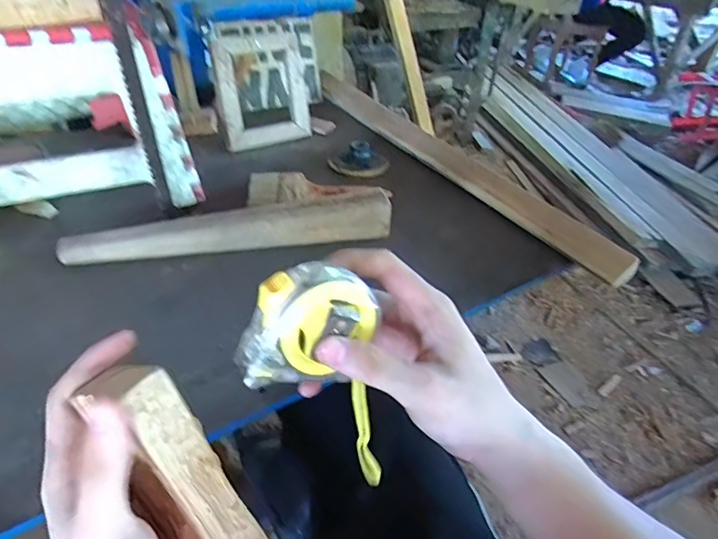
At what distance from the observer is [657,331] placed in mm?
1531

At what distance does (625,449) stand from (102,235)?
1.263 m

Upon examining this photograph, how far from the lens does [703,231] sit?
1.849 metres

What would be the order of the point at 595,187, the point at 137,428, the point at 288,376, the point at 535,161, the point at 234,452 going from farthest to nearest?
the point at 535,161 > the point at 595,187 > the point at 234,452 > the point at 288,376 > the point at 137,428

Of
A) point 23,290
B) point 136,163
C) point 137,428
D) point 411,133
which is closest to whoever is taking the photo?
point 137,428

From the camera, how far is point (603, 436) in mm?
1227

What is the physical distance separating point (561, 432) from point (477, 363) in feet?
3.637

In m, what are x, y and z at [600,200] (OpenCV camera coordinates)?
(0.958, -0.275, 1.896)

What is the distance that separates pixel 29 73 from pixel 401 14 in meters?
1.109

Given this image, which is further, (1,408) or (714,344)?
(714,344)

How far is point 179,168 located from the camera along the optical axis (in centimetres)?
60.1

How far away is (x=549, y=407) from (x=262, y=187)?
3.410ft

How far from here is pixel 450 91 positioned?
2.288 metres

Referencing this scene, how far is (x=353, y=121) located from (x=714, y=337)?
138.3cm

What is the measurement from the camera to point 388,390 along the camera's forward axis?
25.4 centimetres

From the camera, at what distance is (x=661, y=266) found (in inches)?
66.48

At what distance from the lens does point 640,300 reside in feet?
5.385

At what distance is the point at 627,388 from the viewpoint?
1.360 m

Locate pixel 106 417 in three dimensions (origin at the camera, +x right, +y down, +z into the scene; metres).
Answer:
(-0.104, 0.061, 0.198)

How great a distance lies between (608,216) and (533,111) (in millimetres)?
984

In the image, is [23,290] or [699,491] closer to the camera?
[23,290]

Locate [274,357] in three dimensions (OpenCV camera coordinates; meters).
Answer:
(-0.044, 0.045, 0.248)

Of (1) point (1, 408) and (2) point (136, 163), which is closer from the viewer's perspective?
(1) point (1, 408)
